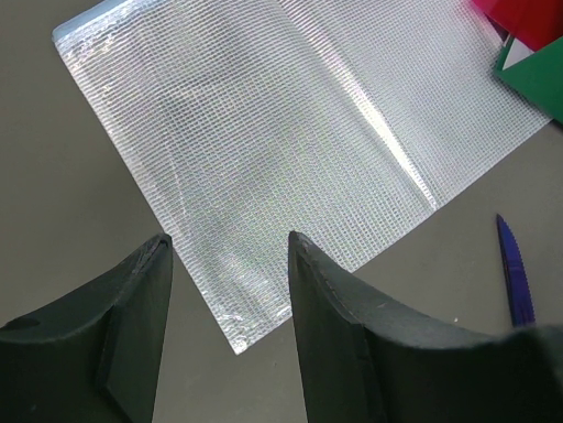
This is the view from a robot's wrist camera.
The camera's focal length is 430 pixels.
Robot, how far are your fingertips from the dark blue-purple knife (inches)? Number only. -> 11.3
